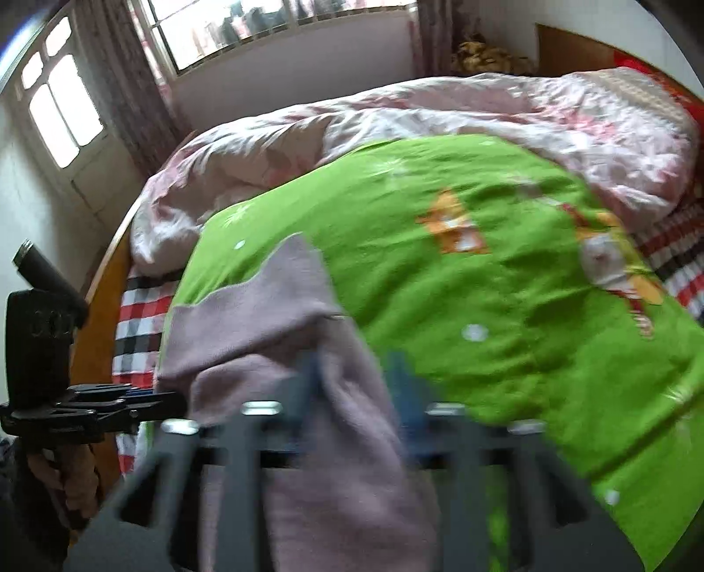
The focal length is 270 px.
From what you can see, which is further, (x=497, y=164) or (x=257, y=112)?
(x=257, y=112)

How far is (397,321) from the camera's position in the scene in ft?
0.475

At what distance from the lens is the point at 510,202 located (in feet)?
0.572

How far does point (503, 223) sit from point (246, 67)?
1.626 meters

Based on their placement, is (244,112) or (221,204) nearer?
(221,204)

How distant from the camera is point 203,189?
46.4cm

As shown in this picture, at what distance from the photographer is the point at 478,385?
0.116 meters

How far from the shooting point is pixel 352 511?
9.4cm

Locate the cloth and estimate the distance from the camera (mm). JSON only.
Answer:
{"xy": [356, 411], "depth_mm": 114}

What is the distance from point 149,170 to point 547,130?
1.942 m

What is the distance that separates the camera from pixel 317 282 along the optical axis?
0.166 meters

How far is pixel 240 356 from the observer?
0.151 metres

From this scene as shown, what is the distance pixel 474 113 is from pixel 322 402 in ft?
2.758

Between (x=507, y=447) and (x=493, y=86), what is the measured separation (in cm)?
101.2

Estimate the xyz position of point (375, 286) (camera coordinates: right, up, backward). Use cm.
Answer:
(1.3, 0.2, -16.0)

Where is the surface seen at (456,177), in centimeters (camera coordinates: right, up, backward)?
(8.7, 9.4, -20.3)

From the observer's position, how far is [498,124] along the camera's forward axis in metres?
0.418
